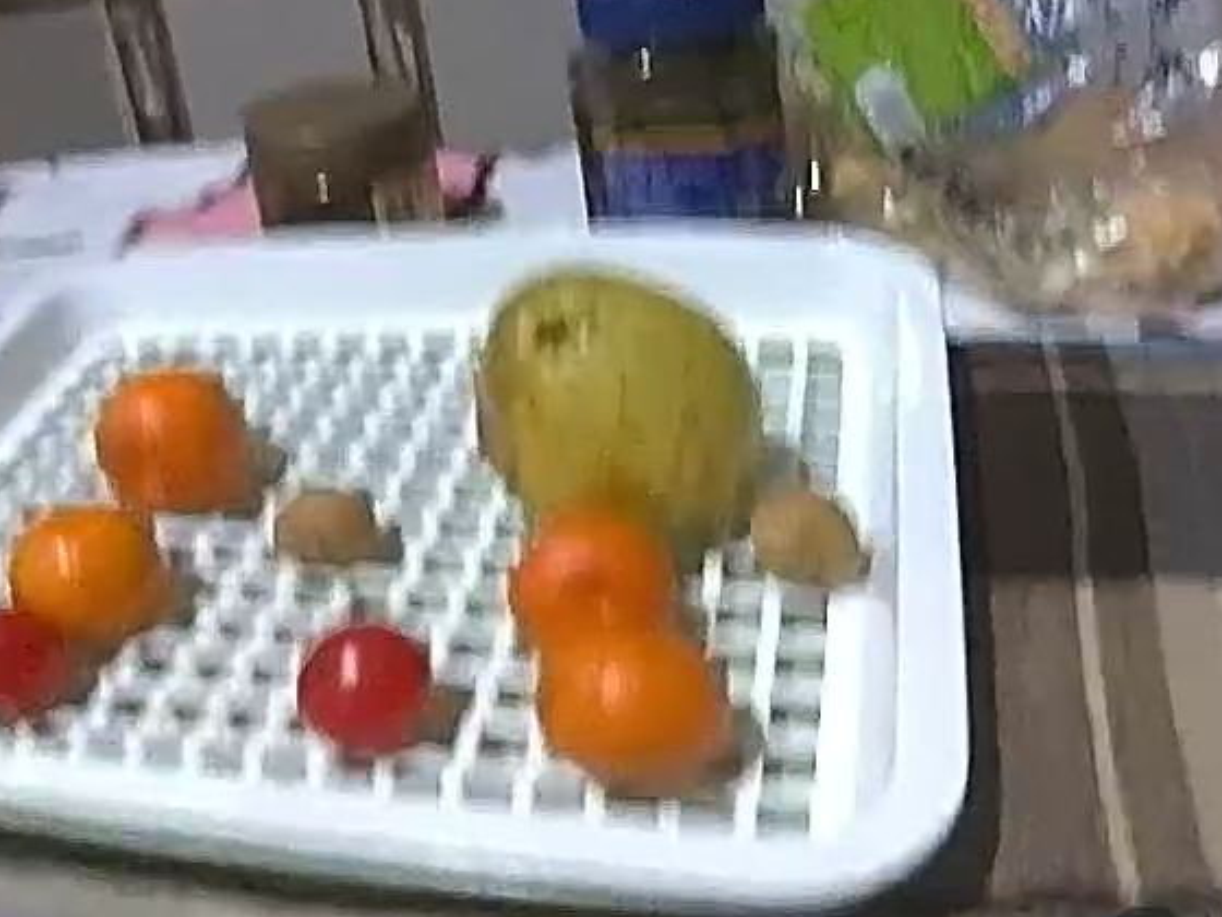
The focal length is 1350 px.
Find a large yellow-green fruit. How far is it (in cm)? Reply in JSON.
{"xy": [620, 394], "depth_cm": 30.0}
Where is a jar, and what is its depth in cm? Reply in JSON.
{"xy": [671, 88], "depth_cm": 40.9}
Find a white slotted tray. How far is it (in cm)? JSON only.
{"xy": [343, 343], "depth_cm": 45.3}
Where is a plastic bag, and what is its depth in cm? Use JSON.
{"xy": [1022, 88], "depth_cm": 39.9}
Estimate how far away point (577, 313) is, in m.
0.304
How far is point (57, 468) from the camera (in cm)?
41.4
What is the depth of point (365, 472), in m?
0.387
